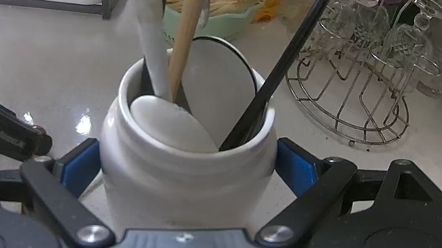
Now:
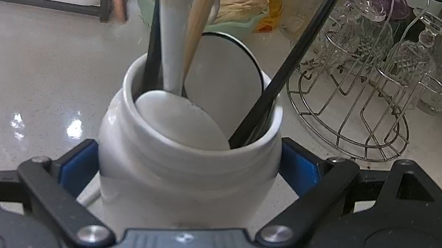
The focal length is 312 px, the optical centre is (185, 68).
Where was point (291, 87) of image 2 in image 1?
[290, 75]
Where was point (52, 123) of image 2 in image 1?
[60, 119]
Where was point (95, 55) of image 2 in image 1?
[99, 52]
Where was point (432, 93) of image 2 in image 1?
[429, 75]
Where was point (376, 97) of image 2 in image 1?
[375, 81]
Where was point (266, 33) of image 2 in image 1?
[265, 23]
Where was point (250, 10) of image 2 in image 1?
[246, 1]
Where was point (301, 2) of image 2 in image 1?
out of view
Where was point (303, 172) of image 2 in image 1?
on the gripper
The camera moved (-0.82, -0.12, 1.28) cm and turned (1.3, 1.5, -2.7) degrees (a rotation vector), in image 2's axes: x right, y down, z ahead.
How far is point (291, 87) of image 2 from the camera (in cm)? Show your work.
Match in image 1: (290, 75)
Lens distortion: too large to triangulate
Depth by eye ≈ 34.8 cm
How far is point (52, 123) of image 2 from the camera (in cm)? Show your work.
Match in image 1: (60, 119)
Lens distortion: too large to triangulate
Depth by eye ≈ 25.4 cm
